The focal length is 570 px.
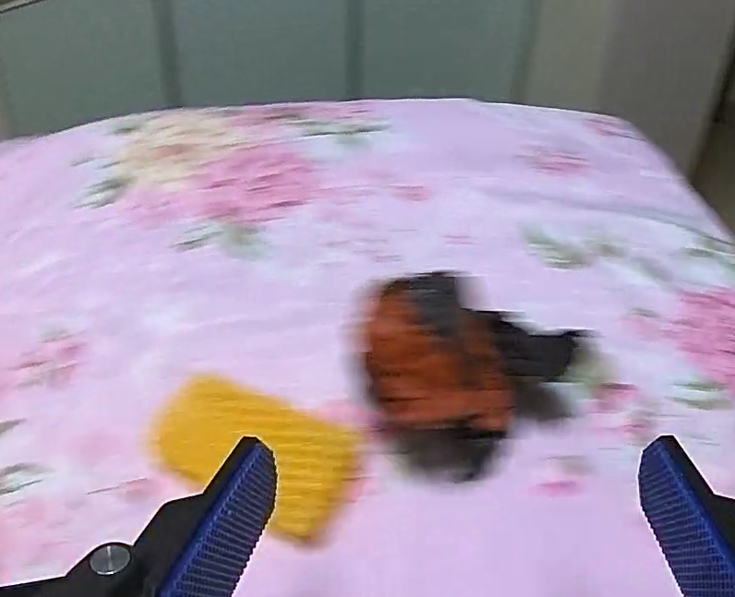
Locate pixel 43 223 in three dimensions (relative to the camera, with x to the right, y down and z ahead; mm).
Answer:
(-212, -47, 325)

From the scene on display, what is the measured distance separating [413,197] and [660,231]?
159 millimetres

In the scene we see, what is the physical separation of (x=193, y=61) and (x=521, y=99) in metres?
0.712

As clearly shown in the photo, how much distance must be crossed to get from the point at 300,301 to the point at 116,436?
4.41 inches

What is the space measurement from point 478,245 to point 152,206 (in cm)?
20.0

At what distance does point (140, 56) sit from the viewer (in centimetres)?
94.5

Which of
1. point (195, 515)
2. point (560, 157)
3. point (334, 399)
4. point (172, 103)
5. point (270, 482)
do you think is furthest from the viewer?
point (172, 103)

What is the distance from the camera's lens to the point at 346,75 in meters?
1.082

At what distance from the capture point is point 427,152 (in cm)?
37.9

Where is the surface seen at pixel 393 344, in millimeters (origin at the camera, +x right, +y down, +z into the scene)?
(9, 15, 188)

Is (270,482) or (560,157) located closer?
(270,482)

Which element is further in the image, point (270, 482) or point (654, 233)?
point (654, 233)

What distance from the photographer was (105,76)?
95.1cm

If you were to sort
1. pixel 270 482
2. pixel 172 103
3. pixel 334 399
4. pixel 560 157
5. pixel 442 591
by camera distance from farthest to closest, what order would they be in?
pixel 172 103 > pixel 560 157 > pixel 334 399 > pixel 442 591 > pixel 270 482

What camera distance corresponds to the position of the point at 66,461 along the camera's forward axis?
21.6 cm

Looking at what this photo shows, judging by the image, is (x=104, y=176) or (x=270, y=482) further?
(x=104, y=176)

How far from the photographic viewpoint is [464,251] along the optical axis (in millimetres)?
310

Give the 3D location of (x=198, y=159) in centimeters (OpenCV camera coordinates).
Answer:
(-11.7, -9.4, 37.0)

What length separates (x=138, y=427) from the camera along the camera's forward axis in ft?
0.756

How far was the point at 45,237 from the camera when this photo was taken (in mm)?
317

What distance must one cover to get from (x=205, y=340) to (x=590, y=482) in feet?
0.605

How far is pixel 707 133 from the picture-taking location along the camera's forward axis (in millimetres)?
1956

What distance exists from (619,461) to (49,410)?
256 millimetres
